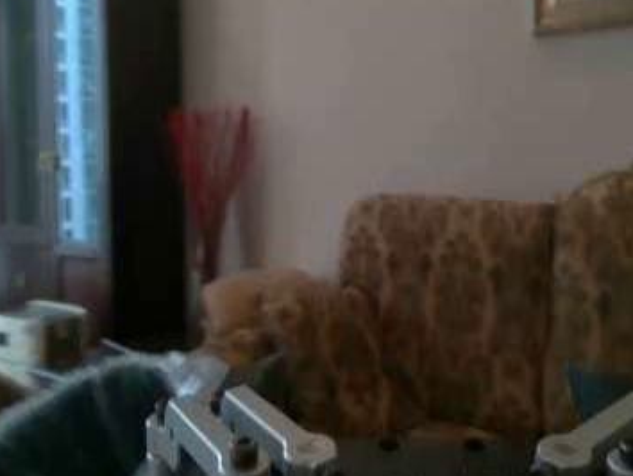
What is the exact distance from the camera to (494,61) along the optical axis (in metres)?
1.983

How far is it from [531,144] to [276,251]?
1.206 meters

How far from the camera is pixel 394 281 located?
1902 mm

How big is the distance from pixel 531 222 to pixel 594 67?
0.474m

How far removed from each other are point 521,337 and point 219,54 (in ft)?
5.926

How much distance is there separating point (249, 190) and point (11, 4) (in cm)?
154.3

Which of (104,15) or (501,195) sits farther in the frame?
(104,15)

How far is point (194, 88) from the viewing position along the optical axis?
2.941 m

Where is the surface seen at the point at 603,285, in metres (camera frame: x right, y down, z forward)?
(0.782, 0.098, 1.521)

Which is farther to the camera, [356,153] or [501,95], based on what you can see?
[356,153]

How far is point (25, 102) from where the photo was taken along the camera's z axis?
311.9cm

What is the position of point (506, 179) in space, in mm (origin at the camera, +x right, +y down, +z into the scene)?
(667, -153, 1978)

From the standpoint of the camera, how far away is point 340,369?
1.628 metres

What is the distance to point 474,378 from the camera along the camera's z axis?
1.701 m

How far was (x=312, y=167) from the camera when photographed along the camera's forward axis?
250.3 centimetres

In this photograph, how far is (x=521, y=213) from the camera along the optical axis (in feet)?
5.590

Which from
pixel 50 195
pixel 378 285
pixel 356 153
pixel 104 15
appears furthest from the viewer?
pixel 50 195

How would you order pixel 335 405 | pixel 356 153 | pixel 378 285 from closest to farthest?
pixel 335 405, pixel 378 285, pixel 356 153

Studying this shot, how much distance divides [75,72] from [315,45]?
1168 mm

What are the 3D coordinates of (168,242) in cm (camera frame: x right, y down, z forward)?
(-70.7, 0.9, 294.6)

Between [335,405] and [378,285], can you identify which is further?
[378,285]

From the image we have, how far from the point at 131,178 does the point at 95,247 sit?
280mm

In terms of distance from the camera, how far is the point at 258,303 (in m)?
2.108
